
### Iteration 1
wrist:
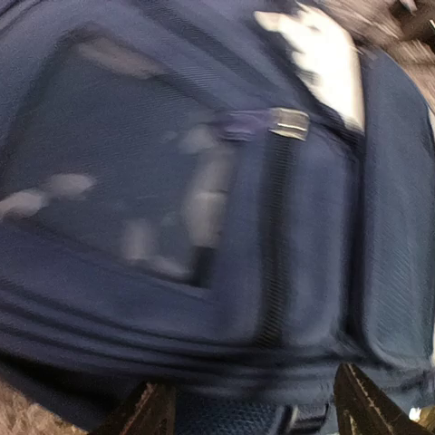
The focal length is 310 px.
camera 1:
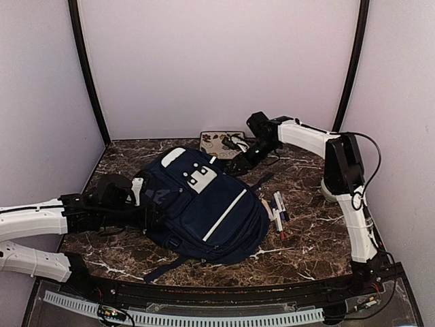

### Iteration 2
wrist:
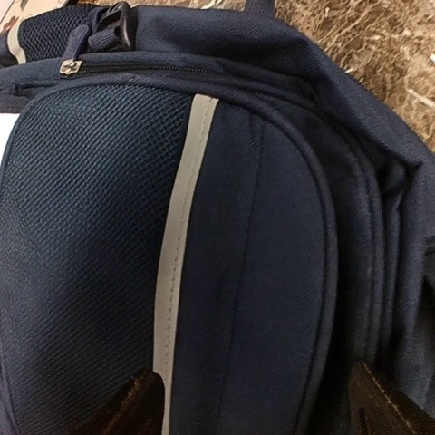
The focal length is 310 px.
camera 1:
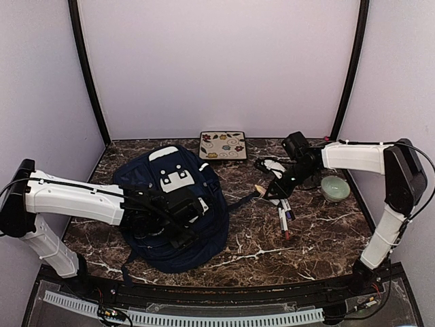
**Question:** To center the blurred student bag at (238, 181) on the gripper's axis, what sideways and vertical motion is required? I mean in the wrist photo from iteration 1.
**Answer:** Left by 0.3 inches, up by 1.9 inches.

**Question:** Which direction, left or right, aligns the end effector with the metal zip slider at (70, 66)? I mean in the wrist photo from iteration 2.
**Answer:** Left.

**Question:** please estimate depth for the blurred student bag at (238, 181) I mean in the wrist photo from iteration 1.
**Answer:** 5.3 inches.

